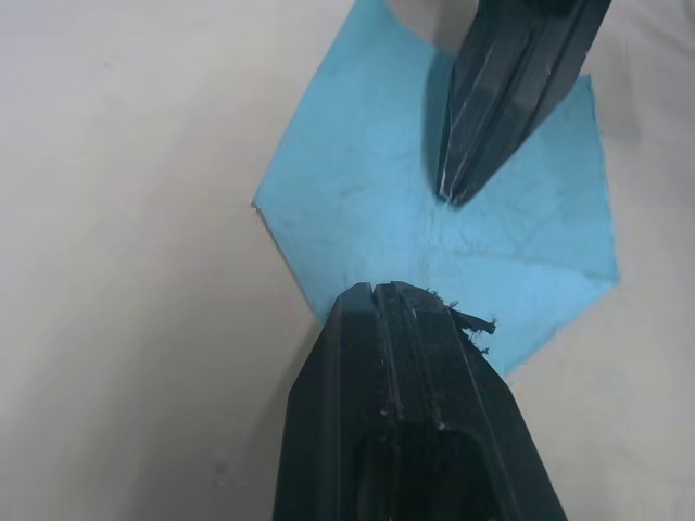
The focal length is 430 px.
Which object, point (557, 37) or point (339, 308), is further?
point (557, 37)

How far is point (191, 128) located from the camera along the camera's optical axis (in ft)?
0.393

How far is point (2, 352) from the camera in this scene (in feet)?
0.289

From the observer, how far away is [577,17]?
109mm

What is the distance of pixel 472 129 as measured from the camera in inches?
4.33

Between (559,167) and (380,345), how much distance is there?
0.098m

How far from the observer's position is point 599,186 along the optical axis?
131 mm

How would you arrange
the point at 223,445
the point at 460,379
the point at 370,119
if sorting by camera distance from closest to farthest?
the point at 460,379
the point at 223,445
the point at 370,119

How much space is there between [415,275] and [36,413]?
0.086m

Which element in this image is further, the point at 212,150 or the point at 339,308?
the point at 212,150

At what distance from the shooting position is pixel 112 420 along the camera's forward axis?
0.085m

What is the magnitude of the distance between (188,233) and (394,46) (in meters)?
0.090

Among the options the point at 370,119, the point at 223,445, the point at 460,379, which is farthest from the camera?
the point at 370,119

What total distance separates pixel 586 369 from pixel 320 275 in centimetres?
7.1

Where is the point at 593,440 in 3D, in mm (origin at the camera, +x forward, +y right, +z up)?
(100, 58, -43)

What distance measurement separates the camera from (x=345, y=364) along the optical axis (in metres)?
0.063

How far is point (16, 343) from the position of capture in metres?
0.089

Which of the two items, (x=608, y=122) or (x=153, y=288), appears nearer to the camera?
(x=153, y=288)

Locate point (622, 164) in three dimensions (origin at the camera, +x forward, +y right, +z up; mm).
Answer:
(143, 93, 32)

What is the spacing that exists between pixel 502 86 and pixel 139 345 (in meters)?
0.108

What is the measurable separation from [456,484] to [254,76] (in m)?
0.122

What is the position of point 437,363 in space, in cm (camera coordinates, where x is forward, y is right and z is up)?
(6.3, 1.3, -1.5)

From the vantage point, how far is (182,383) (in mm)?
90
